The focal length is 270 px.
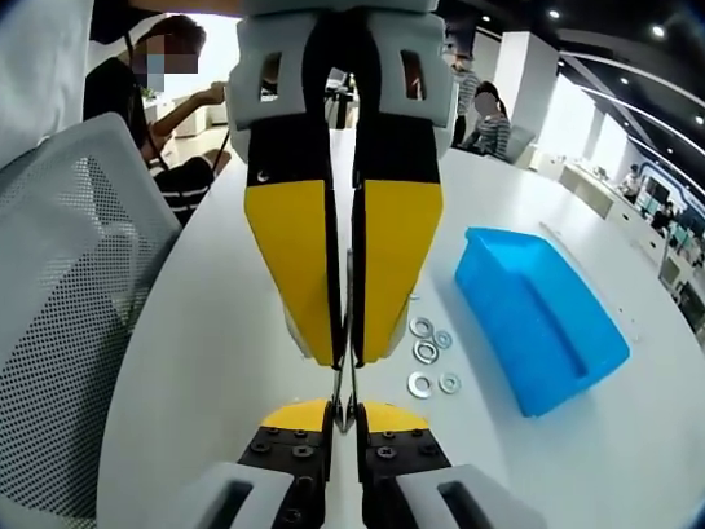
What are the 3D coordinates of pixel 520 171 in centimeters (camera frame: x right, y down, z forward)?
(58.7, -33.3, 78.8)

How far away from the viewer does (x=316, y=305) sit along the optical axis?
0.211 ft

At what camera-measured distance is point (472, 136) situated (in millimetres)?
1939

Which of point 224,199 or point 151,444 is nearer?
point 151,444

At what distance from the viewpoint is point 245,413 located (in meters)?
0.129

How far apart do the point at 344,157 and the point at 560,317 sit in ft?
1.469

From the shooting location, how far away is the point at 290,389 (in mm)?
146

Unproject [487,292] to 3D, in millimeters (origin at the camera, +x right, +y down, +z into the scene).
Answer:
(109, 22, 203)

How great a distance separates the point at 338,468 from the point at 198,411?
0.085m

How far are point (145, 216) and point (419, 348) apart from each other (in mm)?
274

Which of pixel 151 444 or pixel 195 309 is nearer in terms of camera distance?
pixel 151 444

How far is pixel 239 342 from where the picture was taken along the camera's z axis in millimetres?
166

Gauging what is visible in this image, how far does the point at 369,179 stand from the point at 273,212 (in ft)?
0.081

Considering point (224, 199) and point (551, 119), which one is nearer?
point (224, 199)

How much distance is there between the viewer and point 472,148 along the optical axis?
76.38 inches

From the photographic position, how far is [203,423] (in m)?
0.118

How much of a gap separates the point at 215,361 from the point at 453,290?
0.205 metres

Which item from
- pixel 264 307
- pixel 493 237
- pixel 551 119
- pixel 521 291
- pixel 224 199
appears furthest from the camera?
pixel 551 119

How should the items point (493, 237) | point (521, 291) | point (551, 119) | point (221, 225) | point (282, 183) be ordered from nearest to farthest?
point (282, 183) < point (521, 291) < point (493, 237) < point (221, 225) < point (551, 119)

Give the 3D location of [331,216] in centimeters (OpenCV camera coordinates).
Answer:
(-0.5, -1.2, 6.6)

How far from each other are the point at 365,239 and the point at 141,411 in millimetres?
165

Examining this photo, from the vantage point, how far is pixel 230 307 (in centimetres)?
18.7

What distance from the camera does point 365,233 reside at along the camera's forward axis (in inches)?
2.55
